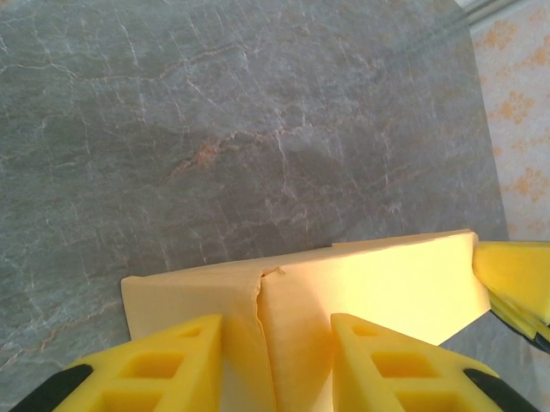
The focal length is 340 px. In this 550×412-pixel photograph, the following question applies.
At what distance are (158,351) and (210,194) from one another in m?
0.13

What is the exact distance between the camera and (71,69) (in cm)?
15.8

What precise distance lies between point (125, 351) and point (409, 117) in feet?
1.27

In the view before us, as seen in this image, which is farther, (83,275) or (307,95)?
(307,95)

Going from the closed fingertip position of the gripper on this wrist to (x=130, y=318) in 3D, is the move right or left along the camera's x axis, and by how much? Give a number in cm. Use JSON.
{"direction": "left", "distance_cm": 6.5}

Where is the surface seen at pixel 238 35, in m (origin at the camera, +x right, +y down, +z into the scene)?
(-0.022, -0.118, 0.232)

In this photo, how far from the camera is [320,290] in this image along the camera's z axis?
0.10 meters

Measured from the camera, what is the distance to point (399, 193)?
33.8 centimetres

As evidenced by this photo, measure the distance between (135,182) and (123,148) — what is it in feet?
0.06

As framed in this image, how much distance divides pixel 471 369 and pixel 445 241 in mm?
105

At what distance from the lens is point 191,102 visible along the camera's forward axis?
0.20 meters

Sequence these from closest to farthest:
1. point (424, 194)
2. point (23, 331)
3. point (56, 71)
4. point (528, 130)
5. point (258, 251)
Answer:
point (23, 331) < point (56, 71) < point (258, 251) < point (424, 194) < point (528, 130)

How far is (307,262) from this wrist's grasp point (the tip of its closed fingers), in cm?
2.1

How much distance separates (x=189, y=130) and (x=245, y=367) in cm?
14.3

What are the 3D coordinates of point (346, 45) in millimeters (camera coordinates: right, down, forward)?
(73, -154, 321)

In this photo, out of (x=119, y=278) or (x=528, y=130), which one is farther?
(x=528, y=130)

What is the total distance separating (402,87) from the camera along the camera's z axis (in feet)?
1.26

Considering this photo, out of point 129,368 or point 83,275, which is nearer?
point 129,368

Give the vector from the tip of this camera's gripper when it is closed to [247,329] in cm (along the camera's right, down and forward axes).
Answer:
(-0.7, -0.4, -0.9)

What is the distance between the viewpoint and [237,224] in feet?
0.68

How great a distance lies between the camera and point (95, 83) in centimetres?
16.4

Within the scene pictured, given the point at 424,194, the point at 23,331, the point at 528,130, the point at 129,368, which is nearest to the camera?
the point at 129,368

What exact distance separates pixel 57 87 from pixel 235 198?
0.347ft

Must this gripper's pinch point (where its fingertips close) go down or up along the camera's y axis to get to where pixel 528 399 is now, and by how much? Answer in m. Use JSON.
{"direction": "down", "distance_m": 0.245}

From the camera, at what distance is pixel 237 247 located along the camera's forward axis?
0.665ft

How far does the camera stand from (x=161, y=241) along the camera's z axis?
17.3 cm

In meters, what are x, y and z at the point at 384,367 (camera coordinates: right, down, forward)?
(0.025, 0.035, 0.072)
